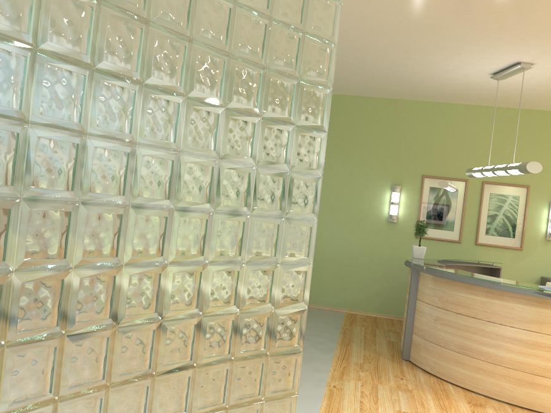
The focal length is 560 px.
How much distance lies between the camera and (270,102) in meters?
2.30

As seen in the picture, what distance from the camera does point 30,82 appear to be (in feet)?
4.84

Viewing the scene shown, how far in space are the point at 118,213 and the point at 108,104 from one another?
0.34 m

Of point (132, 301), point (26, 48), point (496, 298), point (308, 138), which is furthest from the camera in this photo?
point (496, 298)

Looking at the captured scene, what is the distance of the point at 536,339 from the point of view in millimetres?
5165

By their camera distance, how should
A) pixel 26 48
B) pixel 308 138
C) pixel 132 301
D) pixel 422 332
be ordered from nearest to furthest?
pixel 26 48 < pixel 132 301 < pixel 308 138 < pixel 422 332

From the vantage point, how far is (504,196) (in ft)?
28.3

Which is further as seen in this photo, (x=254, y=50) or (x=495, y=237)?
(x=495, y=237)

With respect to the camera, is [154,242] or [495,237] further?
[495,237]

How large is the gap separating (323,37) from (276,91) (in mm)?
376

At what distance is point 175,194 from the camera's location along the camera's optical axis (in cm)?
198

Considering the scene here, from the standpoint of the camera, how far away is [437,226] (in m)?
8.80

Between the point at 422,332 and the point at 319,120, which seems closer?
the point at 319,120

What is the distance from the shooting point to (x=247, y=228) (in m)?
2.27

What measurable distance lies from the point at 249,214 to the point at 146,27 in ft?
2.72

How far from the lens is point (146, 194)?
1878 millimetres

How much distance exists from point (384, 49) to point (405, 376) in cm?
357

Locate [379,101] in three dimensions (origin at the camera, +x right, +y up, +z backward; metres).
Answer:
(1.67, 1.68, -8.97)

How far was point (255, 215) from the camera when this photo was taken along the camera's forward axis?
7.51 feet

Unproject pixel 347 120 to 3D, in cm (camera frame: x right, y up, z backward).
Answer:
(116, 139, -905)

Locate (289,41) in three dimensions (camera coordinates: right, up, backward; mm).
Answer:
(58, 691, -2345)

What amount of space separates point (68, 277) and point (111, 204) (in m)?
0.26

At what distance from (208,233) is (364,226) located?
23.2 feet
